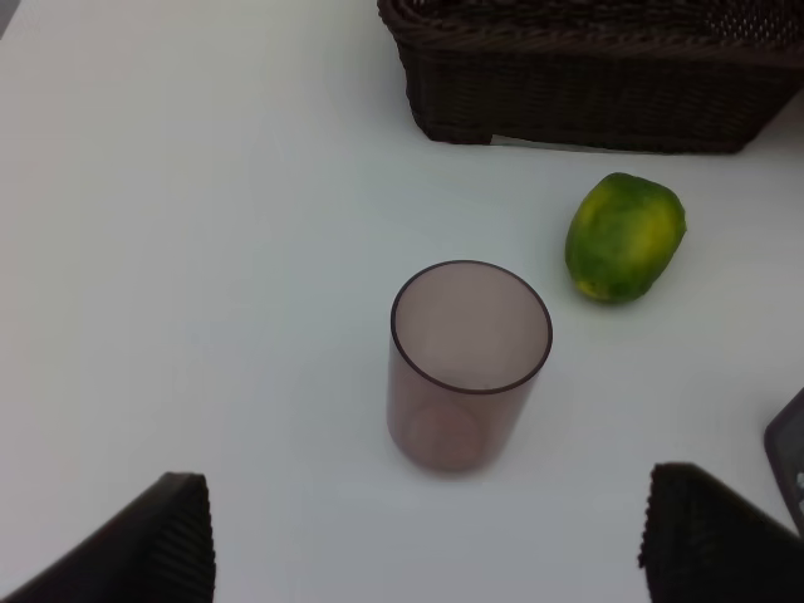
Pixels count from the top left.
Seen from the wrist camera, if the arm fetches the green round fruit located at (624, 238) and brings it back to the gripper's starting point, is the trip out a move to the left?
No
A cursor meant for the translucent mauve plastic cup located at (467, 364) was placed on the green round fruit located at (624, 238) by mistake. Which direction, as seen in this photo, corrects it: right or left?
Left
